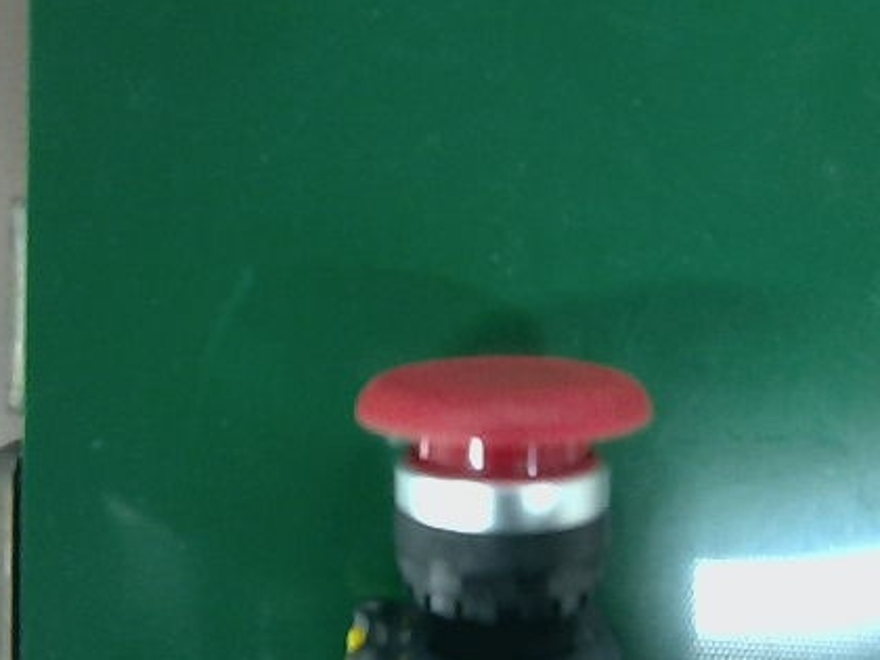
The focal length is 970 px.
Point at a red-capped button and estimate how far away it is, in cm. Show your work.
Location: (497, 418)
Edges: (357, 416), (650, 416)
Size in pixels = 650 - 357 = 293 px
Physical size ~ 4.0 cm
Distance = focal length * physical size / size in pixels = 970 * 4.0 / 293 = 13.2 cm
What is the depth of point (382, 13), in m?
0.144
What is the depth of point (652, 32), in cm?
14.5
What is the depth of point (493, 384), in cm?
12.9
